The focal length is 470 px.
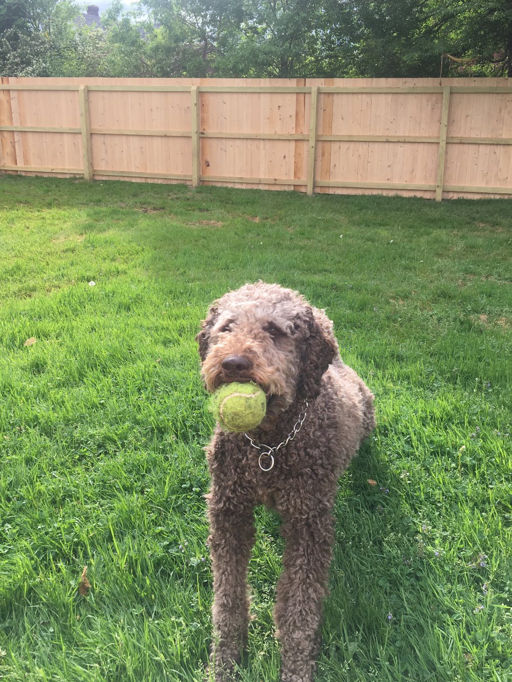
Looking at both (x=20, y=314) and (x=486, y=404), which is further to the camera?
(x=20, y=314)

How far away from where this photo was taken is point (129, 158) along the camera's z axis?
39.2 feet

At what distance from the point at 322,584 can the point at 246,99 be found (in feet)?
37.1

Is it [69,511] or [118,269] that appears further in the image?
[118,269]

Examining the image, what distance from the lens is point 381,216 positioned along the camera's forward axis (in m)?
9.21

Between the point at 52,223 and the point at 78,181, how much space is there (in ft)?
13.9

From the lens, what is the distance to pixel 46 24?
86.8ft

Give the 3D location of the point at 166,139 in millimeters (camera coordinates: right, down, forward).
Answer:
(-2187, -4939, 11602)

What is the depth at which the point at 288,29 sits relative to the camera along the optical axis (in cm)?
1811

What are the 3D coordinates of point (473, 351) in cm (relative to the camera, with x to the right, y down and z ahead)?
(181, 9, 394)

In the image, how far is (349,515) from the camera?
2432mm

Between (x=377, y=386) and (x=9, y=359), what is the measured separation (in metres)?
2.88

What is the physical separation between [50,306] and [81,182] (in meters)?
7.92

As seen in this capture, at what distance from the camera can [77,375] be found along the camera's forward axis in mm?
3609

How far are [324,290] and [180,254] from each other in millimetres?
2292

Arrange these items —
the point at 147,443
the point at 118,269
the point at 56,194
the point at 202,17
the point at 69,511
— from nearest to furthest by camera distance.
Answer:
the point at 69,511, the point at 147,443, the point at 118,269, the point at 56,194, the point at 202,17

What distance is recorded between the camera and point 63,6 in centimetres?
2861

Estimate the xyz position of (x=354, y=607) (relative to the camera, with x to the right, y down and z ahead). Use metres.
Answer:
(0.40, 1.08, 1.91)

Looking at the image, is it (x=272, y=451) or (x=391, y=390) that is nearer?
(x=272, y=451)

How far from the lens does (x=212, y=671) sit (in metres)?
1.70

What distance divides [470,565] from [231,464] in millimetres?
1113

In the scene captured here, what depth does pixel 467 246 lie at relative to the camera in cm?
751

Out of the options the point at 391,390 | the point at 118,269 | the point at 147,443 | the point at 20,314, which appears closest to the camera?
the point at 147,443
